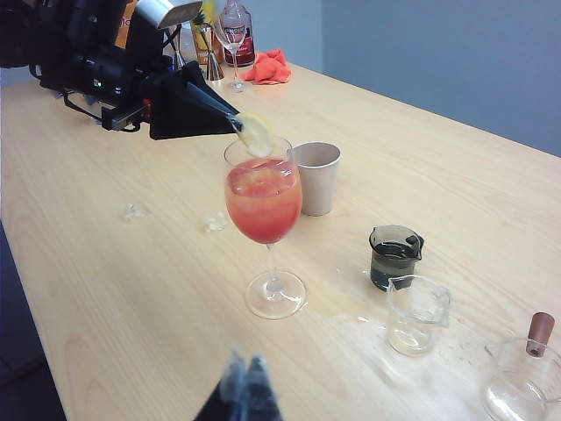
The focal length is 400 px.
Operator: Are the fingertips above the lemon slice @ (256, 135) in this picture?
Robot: No.
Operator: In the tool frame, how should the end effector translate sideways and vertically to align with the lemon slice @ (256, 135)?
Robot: The gripper should go 26 mm to the left and 59 mm down.
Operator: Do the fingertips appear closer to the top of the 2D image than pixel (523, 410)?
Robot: Yes.
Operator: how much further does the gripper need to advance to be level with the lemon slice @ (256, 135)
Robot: It's 304 mm.
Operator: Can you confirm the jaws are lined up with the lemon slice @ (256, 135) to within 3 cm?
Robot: no
